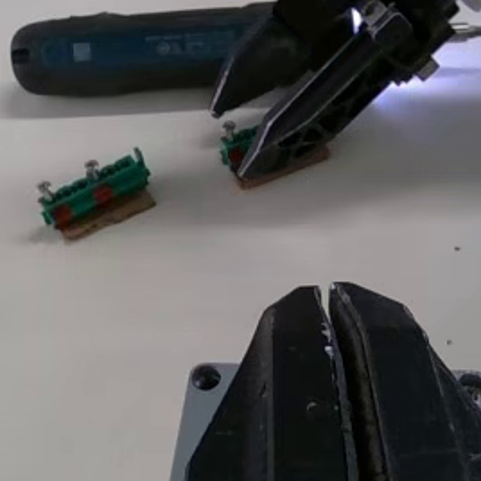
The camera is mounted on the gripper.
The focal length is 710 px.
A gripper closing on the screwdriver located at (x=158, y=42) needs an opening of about 0.036 meters.
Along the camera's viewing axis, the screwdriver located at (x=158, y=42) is 0.330 meters out.
